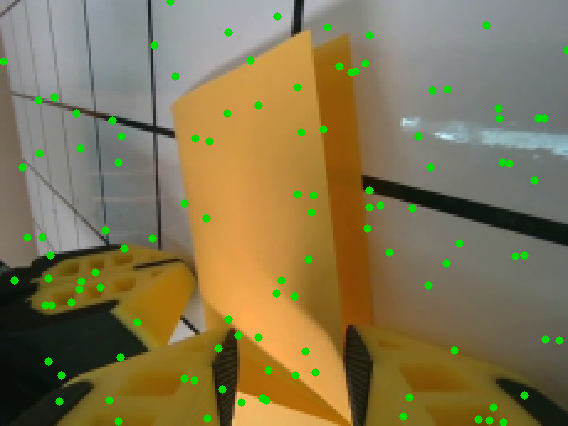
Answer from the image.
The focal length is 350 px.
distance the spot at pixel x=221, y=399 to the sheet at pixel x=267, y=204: 59 mm.
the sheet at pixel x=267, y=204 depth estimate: 116 mm.
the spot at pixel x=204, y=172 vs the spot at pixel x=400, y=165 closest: The spot at pixel x=400, y=165.
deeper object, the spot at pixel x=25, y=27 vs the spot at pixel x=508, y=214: The spot at pixel x=25, y=27.
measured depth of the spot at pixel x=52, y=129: 359 mm.
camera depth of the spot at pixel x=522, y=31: 62 mm.
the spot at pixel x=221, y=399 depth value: 79 mm.
